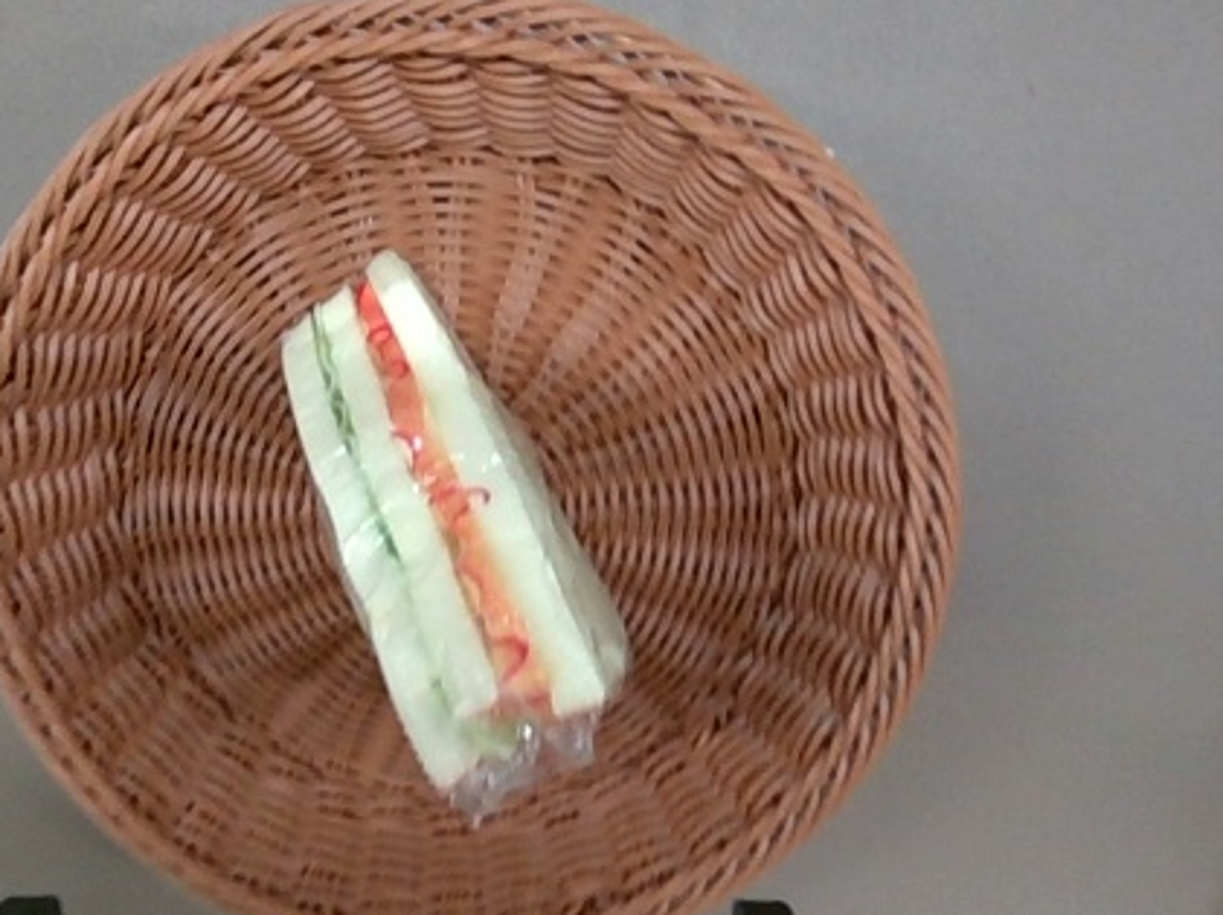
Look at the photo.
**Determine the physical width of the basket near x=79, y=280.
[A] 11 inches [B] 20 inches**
A

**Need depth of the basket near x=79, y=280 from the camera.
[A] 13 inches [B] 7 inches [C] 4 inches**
A

